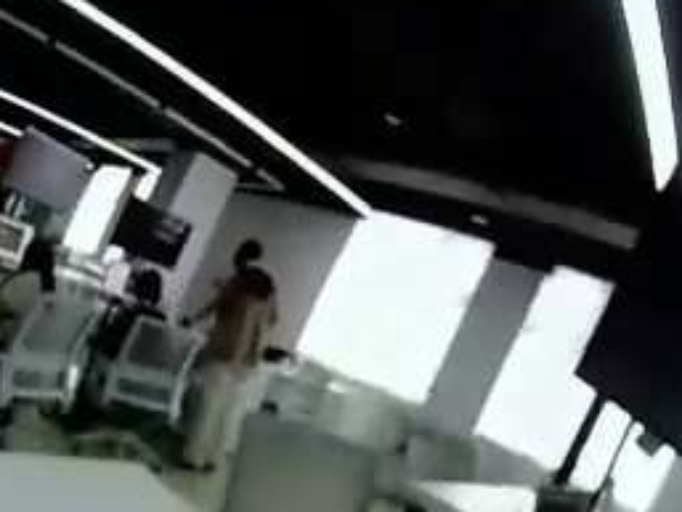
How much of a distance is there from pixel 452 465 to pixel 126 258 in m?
2.666

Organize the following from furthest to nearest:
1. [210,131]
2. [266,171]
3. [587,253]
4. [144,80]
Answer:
[266,171], [210,131], [144,80], [587,253]

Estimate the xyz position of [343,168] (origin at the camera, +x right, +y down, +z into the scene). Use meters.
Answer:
(0.000, -0.779, 4.956)

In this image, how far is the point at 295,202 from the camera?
6429mm

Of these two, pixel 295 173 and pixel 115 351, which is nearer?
pixel 115 351

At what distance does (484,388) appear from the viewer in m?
4.606

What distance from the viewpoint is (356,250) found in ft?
19.039

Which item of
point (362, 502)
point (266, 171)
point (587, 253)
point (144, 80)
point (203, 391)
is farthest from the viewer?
point (266, 171)

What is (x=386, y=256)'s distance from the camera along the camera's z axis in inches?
220.83

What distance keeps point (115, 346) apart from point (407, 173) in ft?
8.938

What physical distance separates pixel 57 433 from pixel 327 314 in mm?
3239

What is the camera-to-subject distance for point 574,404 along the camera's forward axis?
4174 millimetres

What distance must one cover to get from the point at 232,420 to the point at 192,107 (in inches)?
129.10

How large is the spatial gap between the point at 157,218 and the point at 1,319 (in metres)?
1.301

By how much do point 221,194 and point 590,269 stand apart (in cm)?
400.2

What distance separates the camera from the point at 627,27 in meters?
1.608

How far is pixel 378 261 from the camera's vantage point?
5622 mm

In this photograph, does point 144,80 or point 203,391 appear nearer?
point 203,391

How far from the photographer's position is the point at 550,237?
4.617 m

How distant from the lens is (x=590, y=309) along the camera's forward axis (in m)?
4.465

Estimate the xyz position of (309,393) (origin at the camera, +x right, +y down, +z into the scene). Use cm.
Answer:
(-25.6, 106.1, 430.5)

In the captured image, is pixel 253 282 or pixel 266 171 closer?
pixel 253 282

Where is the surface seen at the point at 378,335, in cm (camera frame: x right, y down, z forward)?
(35.3, 75.6, 528.2)
